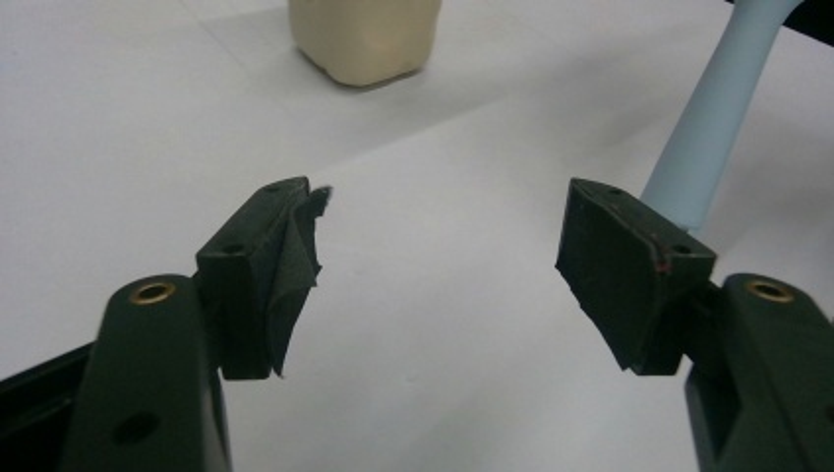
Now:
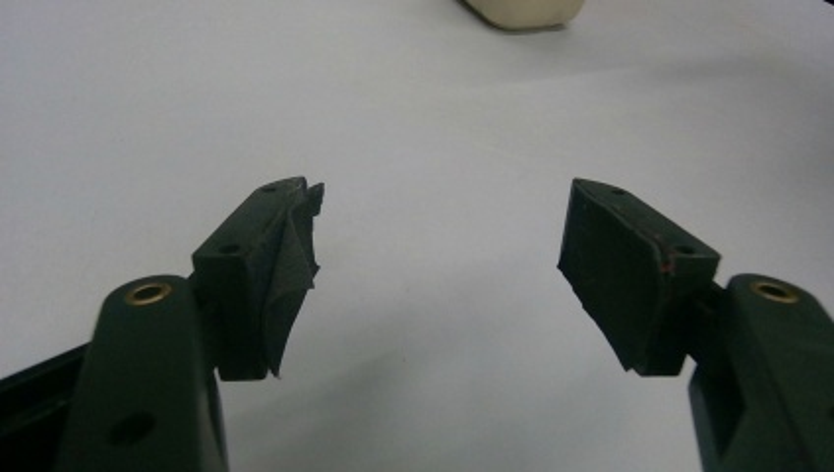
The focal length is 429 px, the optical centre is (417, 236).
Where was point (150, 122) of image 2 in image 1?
out of view
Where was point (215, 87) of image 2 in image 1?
[29, 234]
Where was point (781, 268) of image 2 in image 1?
hidden
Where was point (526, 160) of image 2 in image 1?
[368, 249]
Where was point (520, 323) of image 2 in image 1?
[350, 449]
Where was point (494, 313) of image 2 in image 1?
[324, 445]
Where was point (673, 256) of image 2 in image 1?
on the gripper
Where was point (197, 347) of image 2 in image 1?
on the gripper
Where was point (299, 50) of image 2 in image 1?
[129, 162]
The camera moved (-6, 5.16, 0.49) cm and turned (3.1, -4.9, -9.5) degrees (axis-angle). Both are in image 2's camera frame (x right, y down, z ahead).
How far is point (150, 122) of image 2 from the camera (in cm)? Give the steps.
In image 1: out of view, so can't triangulate
Depth ≈ 17.5 cm
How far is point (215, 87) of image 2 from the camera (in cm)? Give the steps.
In image 1: (29, 234)
Lens distortion: small
Without the rotation = (29, 234) rotated by (-3.1, 4.9, 9.5) degrees = (95, 200)
Parallax in x = 95 - 215 = -120 px
Pixels from centre = 95 - 417 = -322 px
Depth = (focal length · move right - pixels from centre · move ahead) / parallax = (429 · (-6) - (-322) · 0.49) / (-120) = (-2574 - (-157.78)) / (-120) = -2416.22 / (-120) = 20.1 cm
